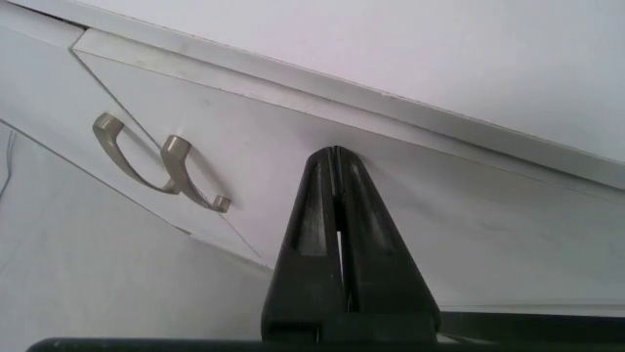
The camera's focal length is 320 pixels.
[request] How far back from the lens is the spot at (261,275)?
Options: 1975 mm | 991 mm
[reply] 991 mm
